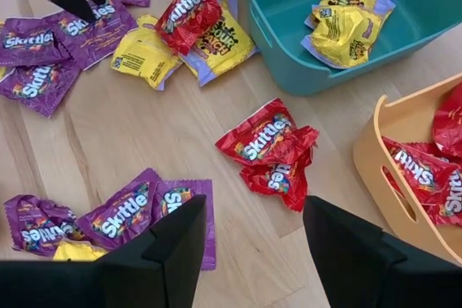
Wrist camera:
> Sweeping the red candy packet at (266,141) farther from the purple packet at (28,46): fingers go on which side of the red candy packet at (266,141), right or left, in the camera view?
left
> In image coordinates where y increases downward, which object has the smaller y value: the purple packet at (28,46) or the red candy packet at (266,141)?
the purple packet
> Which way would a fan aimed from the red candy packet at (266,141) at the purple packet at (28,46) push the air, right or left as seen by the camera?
left
